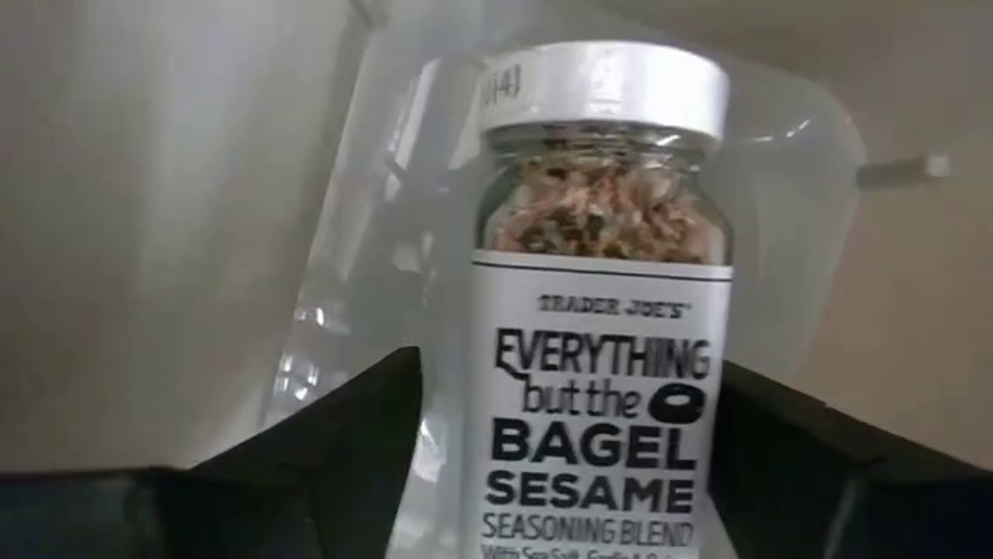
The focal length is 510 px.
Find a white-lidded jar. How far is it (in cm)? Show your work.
Location: (601, 261)
Opposite edges: (474, 297), (726, 308)
Size in pixels = √((726 − 474)² + (308 − 297)²) = 252 px
True size ≈ 4.0 cm
Depth = focal length × true size ÷ size in pixels = 510 × 4.0 ÷ 252 = 8.1 cm
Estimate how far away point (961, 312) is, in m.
0.126
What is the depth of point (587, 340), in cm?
8.0
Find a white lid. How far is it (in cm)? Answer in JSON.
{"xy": [591, 79], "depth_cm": 7.2}
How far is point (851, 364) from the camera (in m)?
0.126
